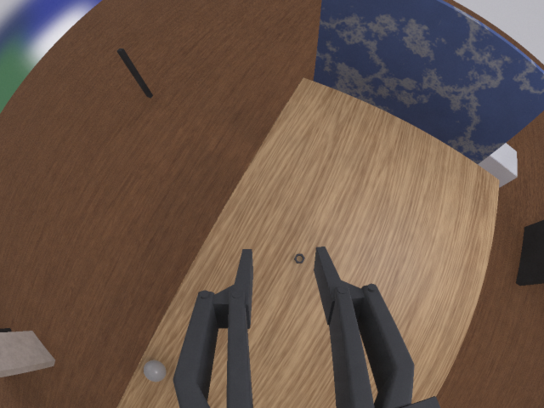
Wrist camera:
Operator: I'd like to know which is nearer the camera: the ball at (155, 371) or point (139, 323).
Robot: The ball at (155, 371)
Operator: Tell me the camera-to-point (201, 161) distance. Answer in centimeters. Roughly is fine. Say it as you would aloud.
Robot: One hundred fifty-five centimetres
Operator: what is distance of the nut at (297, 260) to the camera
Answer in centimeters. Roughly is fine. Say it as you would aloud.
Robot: Forty-three centimetres
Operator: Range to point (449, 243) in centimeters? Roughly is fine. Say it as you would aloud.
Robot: Forty-three centimetres
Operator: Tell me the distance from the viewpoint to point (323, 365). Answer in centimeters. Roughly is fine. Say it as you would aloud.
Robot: Thirty-eight centimetres
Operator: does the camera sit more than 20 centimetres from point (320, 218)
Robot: Yep
